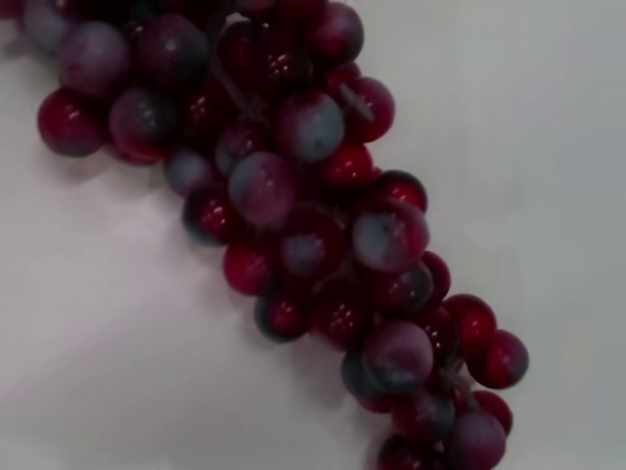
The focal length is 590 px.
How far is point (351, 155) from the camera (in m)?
0.158
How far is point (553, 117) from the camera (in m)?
0.229
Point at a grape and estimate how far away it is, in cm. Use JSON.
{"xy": [309, 121], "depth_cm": 14.5}
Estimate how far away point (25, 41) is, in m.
0.175
